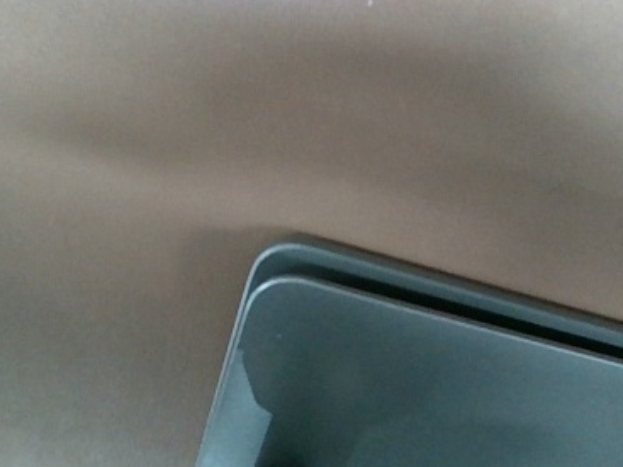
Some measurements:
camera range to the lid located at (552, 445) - 6.6 inches.
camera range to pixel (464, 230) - 5.8 inches.
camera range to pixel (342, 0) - 5.1 inches.
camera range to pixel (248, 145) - 5.5 inches.
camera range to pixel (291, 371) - 6.2 inches.
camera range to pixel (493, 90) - 5.3 inches.
